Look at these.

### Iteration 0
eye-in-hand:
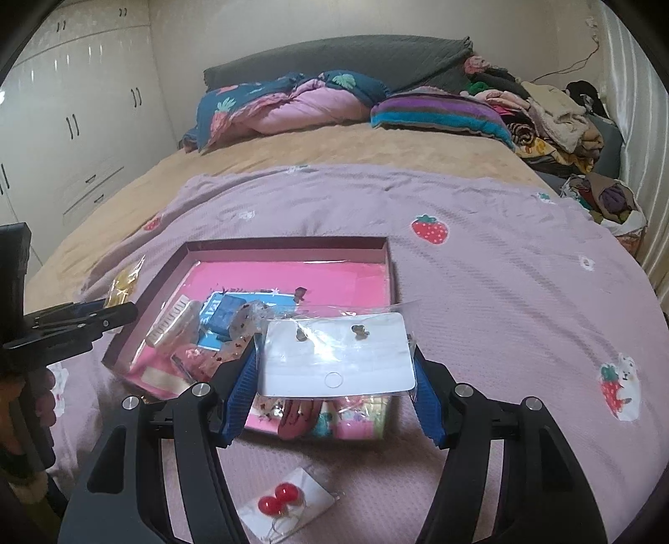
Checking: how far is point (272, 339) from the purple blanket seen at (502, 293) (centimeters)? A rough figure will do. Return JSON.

{"estimate_cm": 26}


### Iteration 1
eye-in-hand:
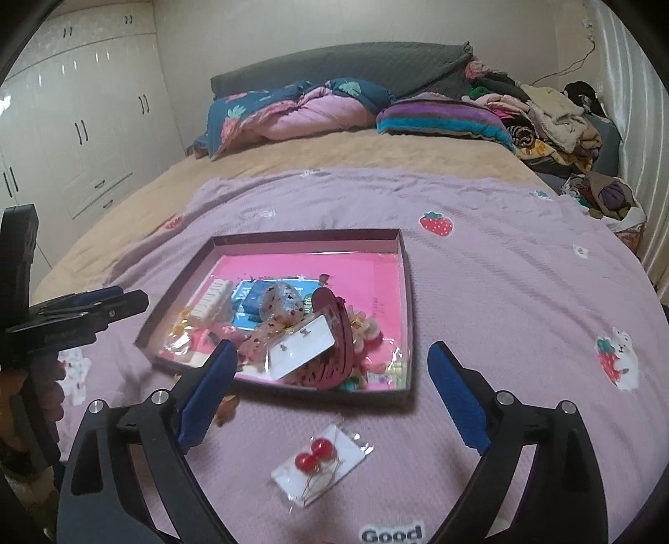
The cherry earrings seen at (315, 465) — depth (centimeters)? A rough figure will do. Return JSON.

{"estimate_cm": 16}


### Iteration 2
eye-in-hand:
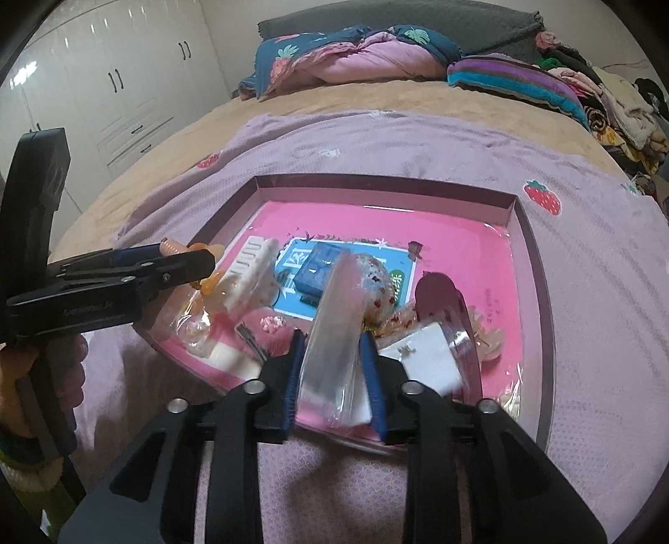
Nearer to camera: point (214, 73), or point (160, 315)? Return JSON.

{"estimate": "point (160, 315)"}

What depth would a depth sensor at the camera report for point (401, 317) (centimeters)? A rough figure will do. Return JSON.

{"estimate_cm": 15}

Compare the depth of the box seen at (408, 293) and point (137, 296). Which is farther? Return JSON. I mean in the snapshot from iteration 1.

{"estimate": "box seen at (408, 293)"}

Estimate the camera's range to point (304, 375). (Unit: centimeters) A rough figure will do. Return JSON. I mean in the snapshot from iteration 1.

{"estimate_cm": 21}

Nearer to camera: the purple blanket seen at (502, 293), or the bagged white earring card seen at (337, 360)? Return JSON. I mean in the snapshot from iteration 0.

{"estimate": "bagged white earring card"}

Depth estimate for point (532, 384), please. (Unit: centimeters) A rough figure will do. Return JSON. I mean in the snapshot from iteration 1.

{"estimate_cm": 17}

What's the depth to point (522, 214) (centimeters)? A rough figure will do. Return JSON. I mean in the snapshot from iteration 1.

{"estimate_cm": 39}

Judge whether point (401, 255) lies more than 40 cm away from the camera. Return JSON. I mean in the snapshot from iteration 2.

{"estimate": false}

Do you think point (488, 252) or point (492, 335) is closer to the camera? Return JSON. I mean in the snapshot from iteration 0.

{"estimate": "point (492, 335)"}

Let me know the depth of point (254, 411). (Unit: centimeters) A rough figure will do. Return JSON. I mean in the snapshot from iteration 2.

{"estimate_cm": 7}

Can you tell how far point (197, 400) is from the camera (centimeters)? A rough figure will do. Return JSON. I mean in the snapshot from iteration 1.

{"estimate_cm": 7}

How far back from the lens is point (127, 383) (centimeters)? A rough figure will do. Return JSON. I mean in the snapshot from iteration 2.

{"estimate_cm": 17}

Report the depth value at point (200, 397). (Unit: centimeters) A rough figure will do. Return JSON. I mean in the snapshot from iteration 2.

{"estimate_cm": 16}

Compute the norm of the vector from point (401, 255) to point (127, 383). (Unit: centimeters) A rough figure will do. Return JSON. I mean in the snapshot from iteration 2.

{"estimate_cm": 29}

